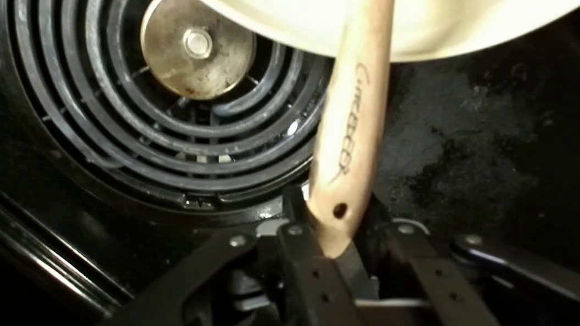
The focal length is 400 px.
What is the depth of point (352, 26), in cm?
13.1
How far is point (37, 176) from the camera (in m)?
0.254
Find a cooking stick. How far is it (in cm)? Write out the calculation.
Pixel: (356, 115)
Endpoints: (324, 110), (384, 122)
Apparent size = sqrt((384 - 324)^2 + (122 - 110)^2) = 61 px
Real size ≈ 2.1 cm
Depth = focal length * real size / apparent size = 400 * 2.1 / 61 = 13.8 cm
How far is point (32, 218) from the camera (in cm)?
26.4
